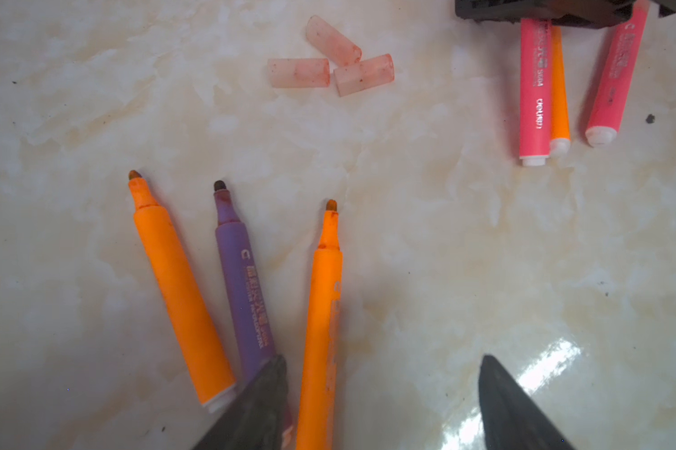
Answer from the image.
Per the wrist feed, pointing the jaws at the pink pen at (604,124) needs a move up.
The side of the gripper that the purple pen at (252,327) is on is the left.
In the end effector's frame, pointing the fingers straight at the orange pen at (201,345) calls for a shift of 8.0cm left and 3.0cm down.
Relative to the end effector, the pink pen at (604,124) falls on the right.
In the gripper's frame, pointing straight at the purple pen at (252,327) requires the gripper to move down.
